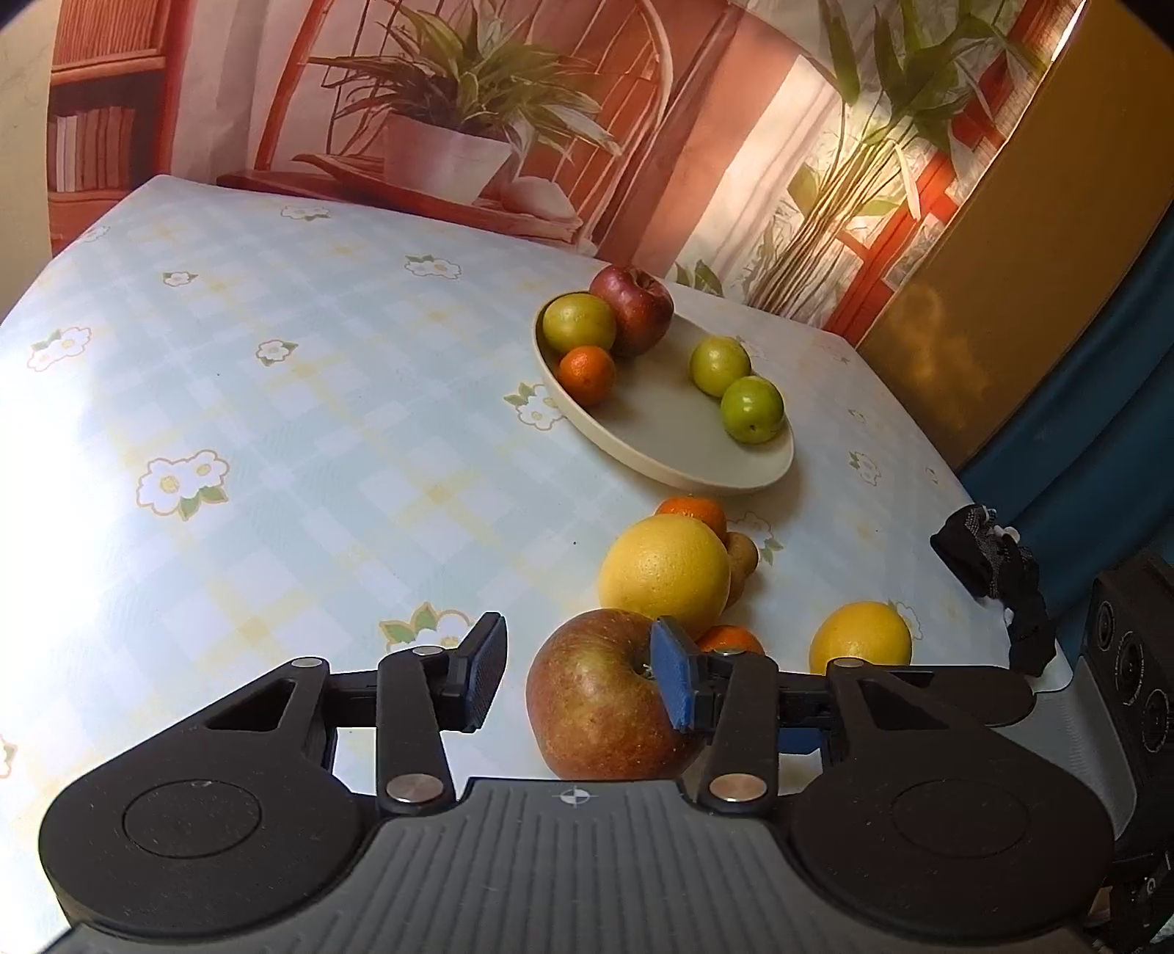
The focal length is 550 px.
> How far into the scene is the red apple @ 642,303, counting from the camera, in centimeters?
34.9 centimeters.
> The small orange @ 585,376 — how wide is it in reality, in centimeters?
3.3 centimeters.
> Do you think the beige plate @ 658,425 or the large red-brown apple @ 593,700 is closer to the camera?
The large red-brown apple.
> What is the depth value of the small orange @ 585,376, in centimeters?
31.1 centimeters.
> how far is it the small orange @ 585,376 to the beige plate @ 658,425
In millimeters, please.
66 millimeters.
